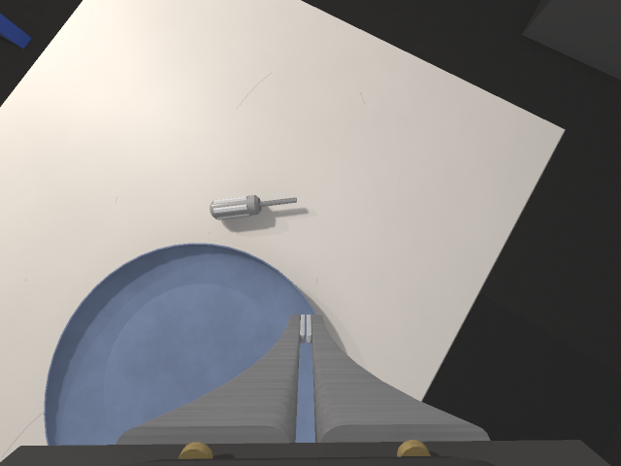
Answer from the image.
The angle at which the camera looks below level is 82 degrees.
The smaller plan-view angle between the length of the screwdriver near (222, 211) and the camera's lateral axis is 6 degrees.
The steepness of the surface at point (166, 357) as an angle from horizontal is 0 degrees.
